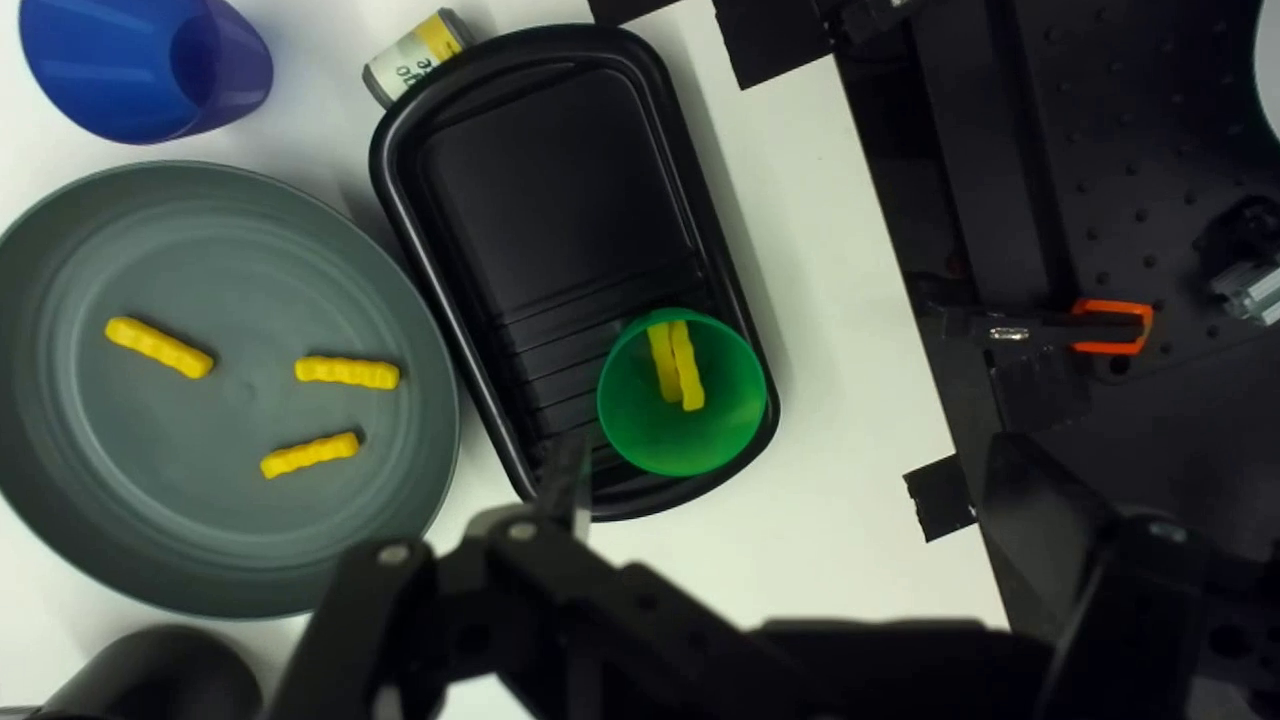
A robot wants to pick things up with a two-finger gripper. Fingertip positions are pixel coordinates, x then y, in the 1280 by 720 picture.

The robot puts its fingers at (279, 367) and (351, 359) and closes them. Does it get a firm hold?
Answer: No

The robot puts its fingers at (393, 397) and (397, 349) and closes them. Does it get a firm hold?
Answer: Yes

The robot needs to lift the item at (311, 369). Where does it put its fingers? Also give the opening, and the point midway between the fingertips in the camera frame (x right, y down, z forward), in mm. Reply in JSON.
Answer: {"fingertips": [[351, 397], [355, 338]], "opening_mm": 35, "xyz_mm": [-161, 4, 407]}

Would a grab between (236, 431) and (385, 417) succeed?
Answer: No

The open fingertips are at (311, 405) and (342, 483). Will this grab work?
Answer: Yes

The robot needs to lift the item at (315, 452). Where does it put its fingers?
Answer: [[303, 422], [324, 475]]

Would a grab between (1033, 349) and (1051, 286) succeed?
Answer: Yes

